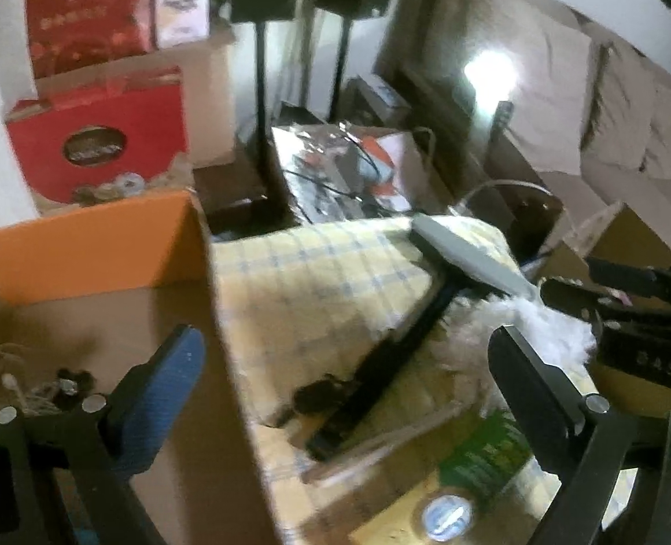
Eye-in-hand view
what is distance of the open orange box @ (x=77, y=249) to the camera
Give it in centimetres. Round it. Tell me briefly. The range from the camera to the open orange box @ (x=77, y=249) is 24 cm.
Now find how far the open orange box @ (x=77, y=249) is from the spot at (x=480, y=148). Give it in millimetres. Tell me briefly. distance from the spot at (x=480, y=148) to the open orange box @ (x=77, y=249) is roughly 650 mm
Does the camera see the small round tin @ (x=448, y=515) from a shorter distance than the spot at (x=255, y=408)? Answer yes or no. Yes.
